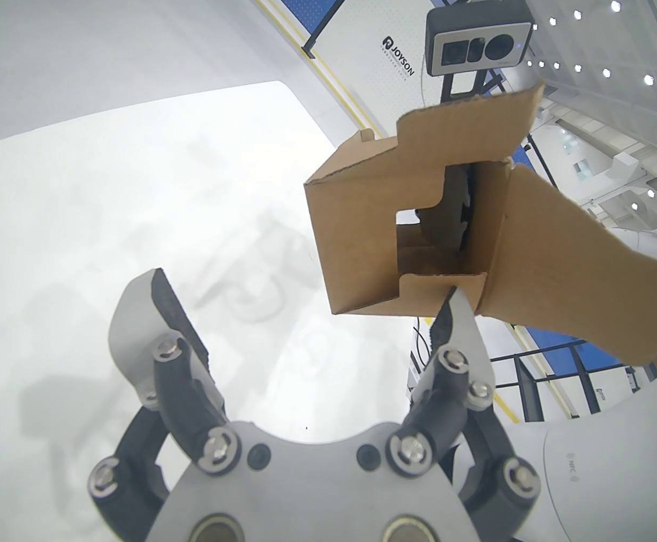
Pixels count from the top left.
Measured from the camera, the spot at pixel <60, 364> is 163 millimeters away.
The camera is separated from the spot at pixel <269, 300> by 327 millimeters.
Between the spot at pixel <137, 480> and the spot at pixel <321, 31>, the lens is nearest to the spot at pixel <137, 480>.
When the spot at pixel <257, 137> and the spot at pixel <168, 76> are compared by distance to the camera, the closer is the spot at pixel <257, 137>.
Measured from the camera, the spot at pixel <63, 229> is 196 millimeters away.
